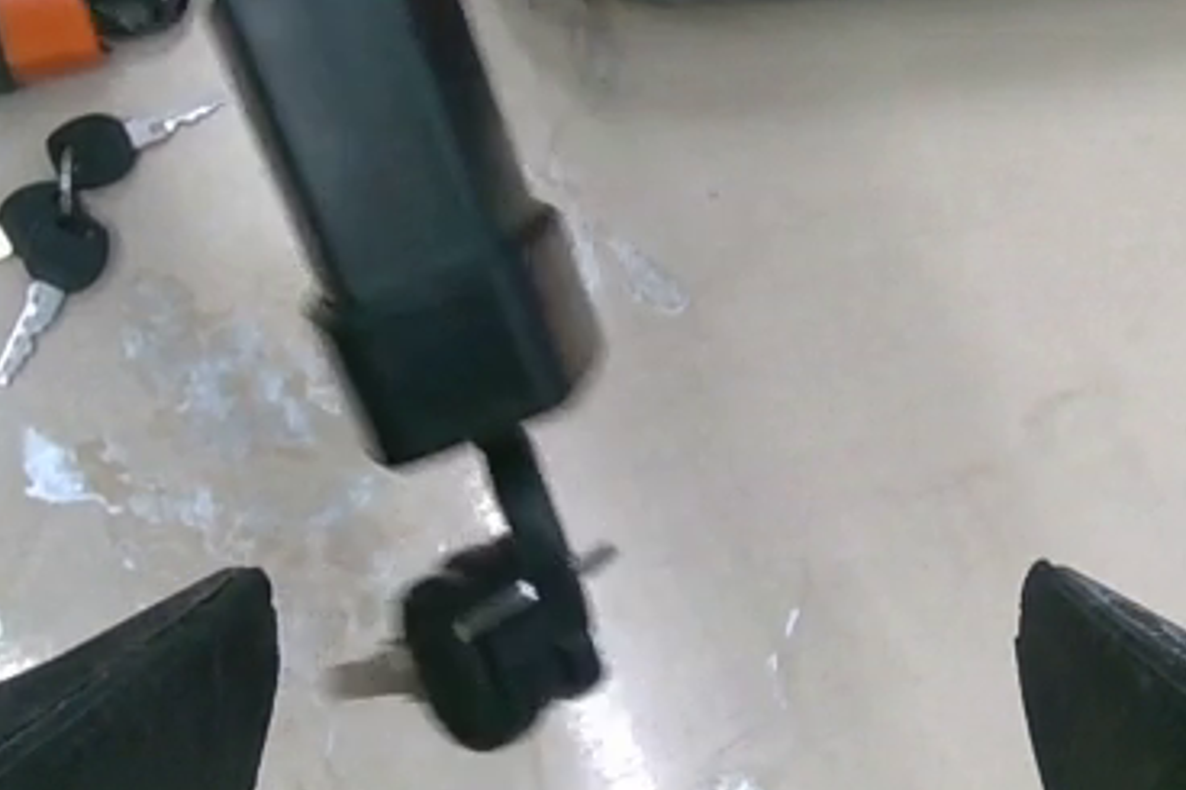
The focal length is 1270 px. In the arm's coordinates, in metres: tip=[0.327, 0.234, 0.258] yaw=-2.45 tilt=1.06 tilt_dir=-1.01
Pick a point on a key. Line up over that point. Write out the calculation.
Key: pixel (91, 149)
Spot straight below the gripper: (473, 633)
Gap right in the picture: about -0.118 m
Gap up in the picture: about 0.140 m
Picture right, in the arm's axes = (cos(yaw), sin(yaw)) = (cos(-2.45), sin(-2.45)) = (-0.770, -0.638)
Picture up, in the arm's axes = (-sin(yaw), cos(yaw)) = (0.638, -0.770)
Move = gap right * picture right + gap up * picture up = -0.118 * (-0.770, -0.638) + 0.140 * (0.638, -0.770) = (0.180, -0.033) m
New position = tip + move = (0.327, 0.234) + (0.180, -0.033) = (0.507, 0.201) m
Length of the move = sqrt(0.180^2 + (-0.033)^2) = 0.183 m
Lined up already (within 0.02 m)? 0.183 >= 0.02, so no
